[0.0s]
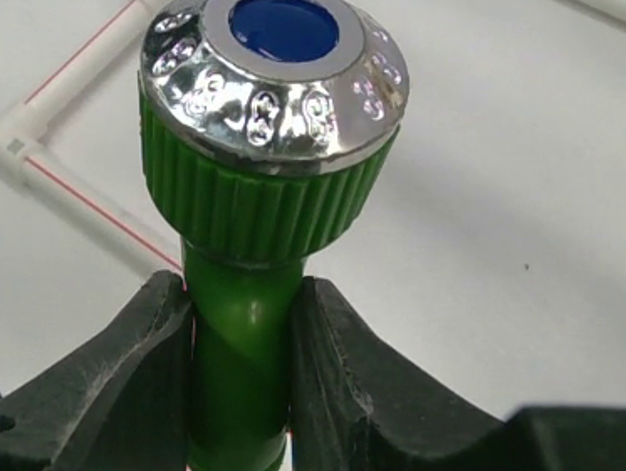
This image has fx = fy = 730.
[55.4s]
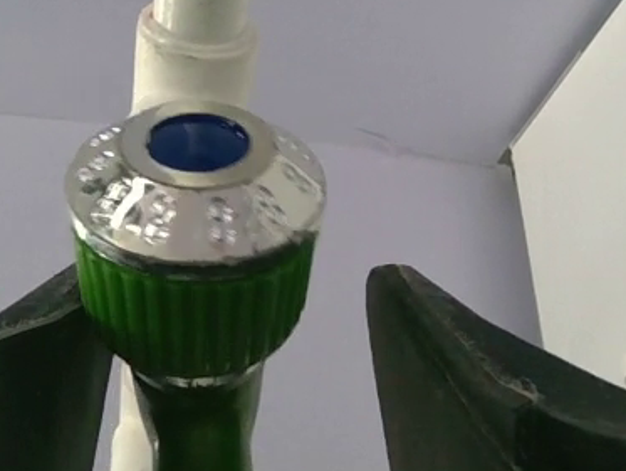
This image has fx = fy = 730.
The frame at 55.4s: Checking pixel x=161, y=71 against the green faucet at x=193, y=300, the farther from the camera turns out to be pixel x=161, y=71.
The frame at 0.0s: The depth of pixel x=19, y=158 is 20.5 inches.
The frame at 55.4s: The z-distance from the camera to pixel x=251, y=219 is 3.7 inches.
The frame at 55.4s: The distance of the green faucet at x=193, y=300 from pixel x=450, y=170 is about 35.1 inches.
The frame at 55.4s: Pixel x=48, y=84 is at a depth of 30.8 inches.
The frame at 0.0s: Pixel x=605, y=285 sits 19.2 inches from the camera.
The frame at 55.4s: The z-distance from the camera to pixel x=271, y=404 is 30.2 inches.
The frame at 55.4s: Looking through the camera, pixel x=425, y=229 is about 35.8 inches away.
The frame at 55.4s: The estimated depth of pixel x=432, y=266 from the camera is 34.9 inches.
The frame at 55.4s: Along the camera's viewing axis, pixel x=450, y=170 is 37.7 inches out.
